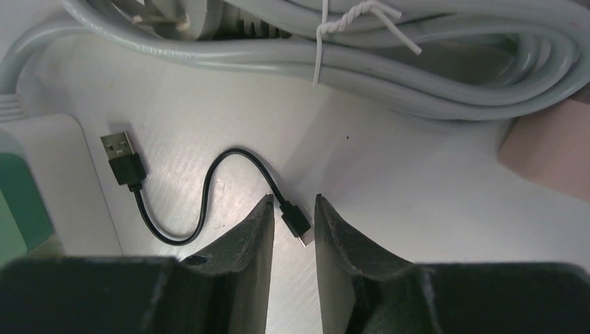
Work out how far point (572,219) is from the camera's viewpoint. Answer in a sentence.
Point (572,219) lies at roughly 14.3 centimeters from the camera.

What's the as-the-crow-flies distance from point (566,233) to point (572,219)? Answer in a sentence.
The direct distance between point (566,233) and point (572,219) works out to 0.8 centimeters.

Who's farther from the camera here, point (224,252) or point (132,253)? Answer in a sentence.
Comparing how far point (224,252) and point (132,253) are from the camera, the farther is point (132,253).

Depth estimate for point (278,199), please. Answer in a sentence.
The depth of point (278,199) is 14.9 centimeters.

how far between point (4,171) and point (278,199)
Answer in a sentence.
Point (4,171) and point (278,199) are 11.0 centimeters apart.

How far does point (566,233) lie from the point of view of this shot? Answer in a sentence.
The z-distance from the camera to point (566,233) is 14.5 centimeters.

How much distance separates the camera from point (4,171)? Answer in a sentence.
From where the picture was taken, point (4,171) is about 11.5 centimeters away.

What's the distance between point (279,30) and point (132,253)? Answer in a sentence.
The actual distance between point (279,30) and point (132,253) is close to 14.8 centimeters.

